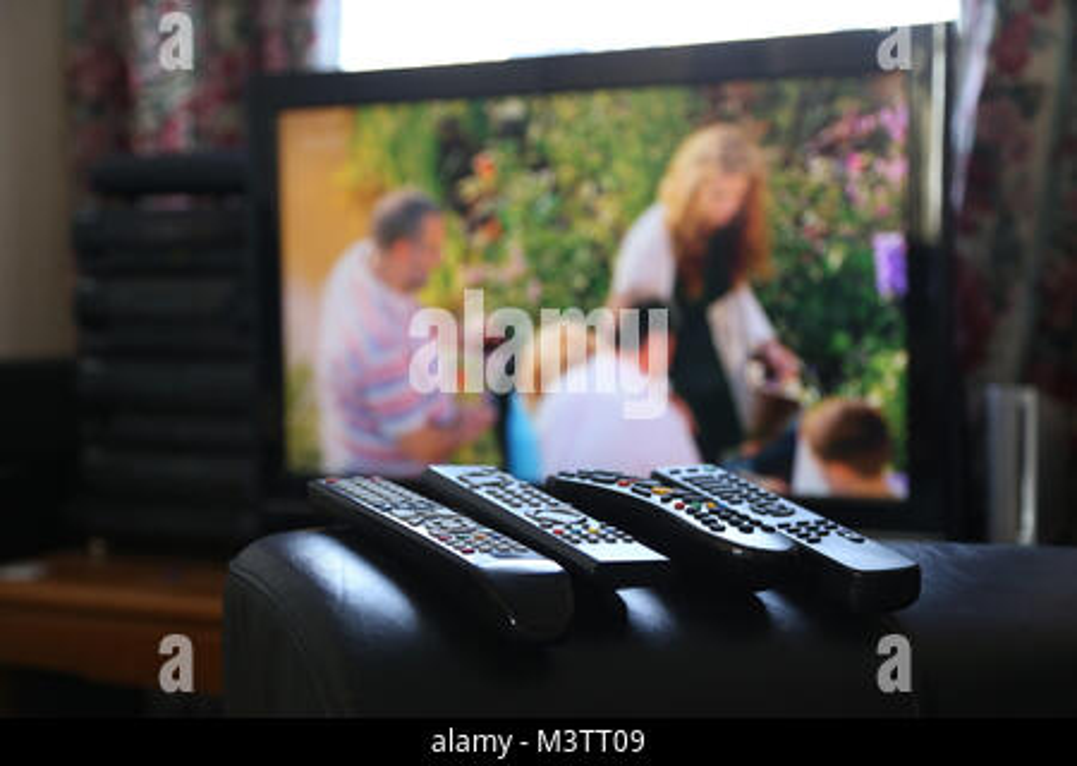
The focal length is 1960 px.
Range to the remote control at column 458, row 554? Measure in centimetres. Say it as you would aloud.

ninety-eight centimetres

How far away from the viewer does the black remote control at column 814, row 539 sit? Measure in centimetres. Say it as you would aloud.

one hundred three centimetres

